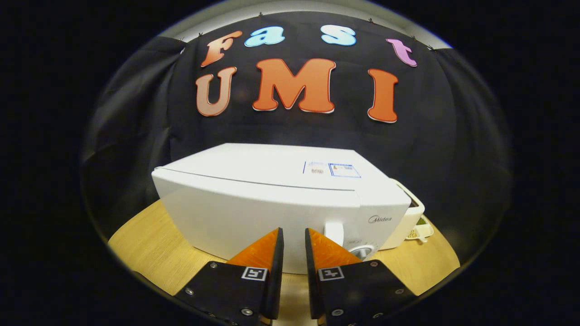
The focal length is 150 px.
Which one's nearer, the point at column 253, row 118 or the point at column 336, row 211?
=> the point at column 336, row 211
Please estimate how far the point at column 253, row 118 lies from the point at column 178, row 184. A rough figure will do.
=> 0.54 m
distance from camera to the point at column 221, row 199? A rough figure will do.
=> 0.15 m
